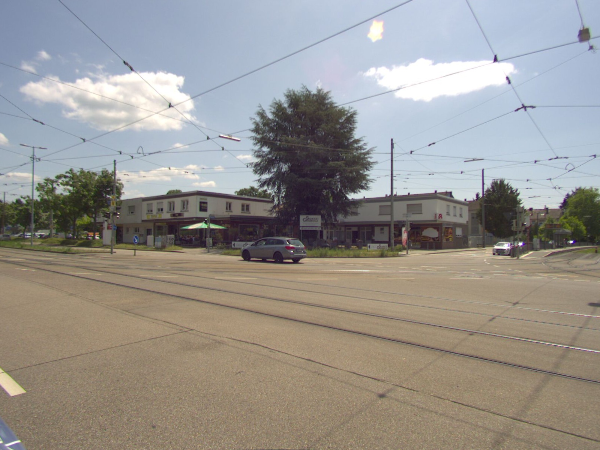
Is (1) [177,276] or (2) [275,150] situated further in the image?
(2) [275,150]

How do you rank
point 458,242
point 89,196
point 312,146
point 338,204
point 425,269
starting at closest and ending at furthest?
1. point 425,269
2. point 312,146
3. point 338,204
4. point 89,196
5. point 458,242

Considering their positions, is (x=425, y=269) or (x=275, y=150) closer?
(x=425, y=269)

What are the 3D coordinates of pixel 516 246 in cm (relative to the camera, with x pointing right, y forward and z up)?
(2065, 3707, -200)

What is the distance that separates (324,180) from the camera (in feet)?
130

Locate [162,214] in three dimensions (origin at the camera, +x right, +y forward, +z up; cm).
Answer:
(-1919, 5131, 146)

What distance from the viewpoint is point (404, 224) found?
46.4 m

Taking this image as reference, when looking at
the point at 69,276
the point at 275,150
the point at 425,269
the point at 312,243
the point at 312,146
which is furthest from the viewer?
the point at 275,150

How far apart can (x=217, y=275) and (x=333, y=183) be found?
27.9 m

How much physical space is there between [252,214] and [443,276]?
3608cm

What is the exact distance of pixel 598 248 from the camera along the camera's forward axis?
164 ft

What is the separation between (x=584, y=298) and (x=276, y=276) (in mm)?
8304

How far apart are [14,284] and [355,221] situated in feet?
171

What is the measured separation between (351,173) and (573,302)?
3590 cm

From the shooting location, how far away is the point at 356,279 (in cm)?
1203

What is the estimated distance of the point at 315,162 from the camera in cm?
3892

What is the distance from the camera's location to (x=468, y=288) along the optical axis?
33.8 feet

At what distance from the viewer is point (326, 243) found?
1474 inches

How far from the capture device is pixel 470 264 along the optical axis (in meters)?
20.2

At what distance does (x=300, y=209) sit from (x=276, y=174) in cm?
490

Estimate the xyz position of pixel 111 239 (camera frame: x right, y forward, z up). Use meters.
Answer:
(-24.69, 47.73, -1.76)

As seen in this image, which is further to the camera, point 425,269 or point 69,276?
point 425,269

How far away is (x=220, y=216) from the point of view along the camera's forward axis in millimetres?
47258
